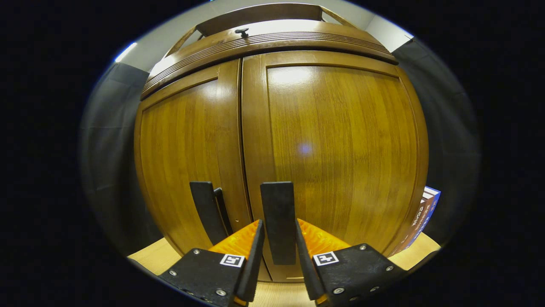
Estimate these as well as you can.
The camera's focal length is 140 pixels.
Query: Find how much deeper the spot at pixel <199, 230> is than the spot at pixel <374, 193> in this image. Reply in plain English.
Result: Roughly 1.6 inches.
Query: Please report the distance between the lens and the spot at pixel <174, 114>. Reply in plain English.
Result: 6.7 inches from the camera.
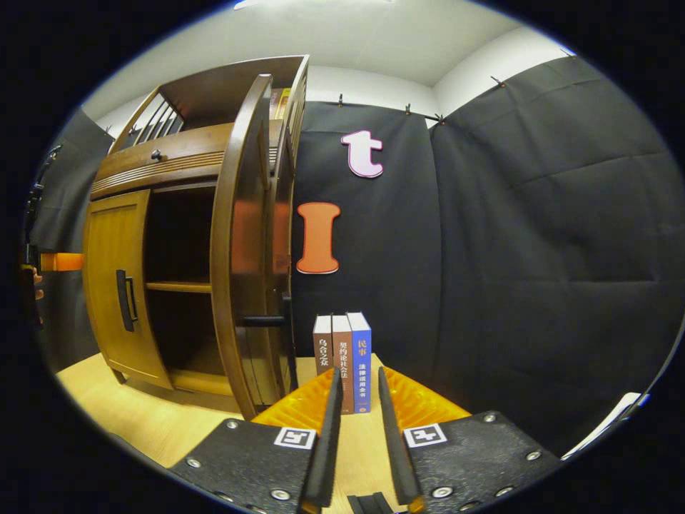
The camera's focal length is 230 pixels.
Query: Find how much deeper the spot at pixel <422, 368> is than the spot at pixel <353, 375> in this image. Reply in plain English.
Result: Roughly 18.6 inches.
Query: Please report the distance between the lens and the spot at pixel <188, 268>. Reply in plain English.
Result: 27.1 inches from the camera.
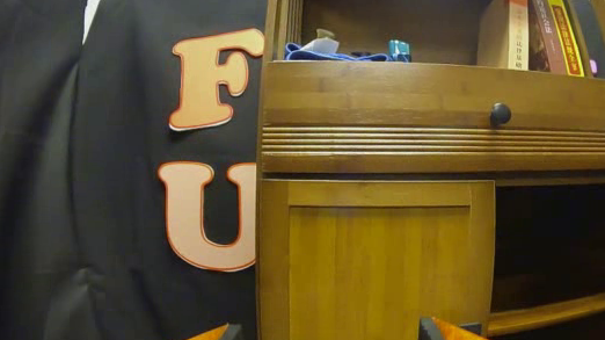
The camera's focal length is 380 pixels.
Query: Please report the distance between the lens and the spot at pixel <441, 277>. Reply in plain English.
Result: 15.5 inches from the camera.
